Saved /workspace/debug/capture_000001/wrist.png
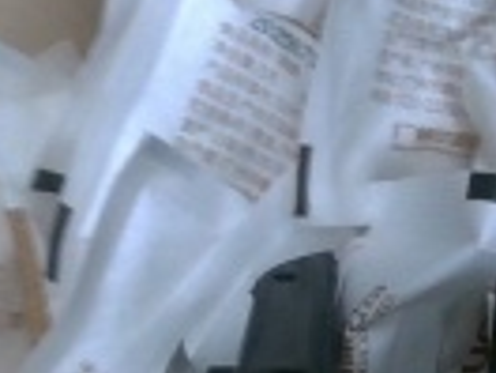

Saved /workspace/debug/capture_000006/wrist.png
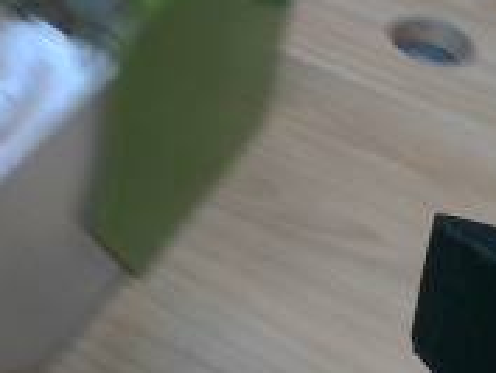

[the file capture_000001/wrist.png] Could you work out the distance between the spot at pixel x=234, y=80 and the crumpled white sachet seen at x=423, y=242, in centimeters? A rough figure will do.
4 centimetres
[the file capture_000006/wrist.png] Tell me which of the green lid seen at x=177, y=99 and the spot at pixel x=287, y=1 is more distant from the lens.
The spot at pixel x=287, y=1
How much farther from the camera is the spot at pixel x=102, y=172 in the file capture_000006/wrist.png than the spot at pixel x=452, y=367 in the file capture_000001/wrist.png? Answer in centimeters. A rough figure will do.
10 centimetres
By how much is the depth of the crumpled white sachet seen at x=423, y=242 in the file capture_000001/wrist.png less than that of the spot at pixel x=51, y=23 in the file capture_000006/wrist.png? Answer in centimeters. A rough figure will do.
12 centimetres
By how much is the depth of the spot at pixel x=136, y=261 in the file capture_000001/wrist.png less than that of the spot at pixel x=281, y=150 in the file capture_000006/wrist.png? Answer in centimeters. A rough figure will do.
22 centimetres
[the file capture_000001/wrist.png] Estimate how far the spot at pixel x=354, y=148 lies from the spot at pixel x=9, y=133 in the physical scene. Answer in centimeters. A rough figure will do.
5 centimetres
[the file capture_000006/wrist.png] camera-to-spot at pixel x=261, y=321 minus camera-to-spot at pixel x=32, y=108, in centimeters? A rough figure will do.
7 centimetres
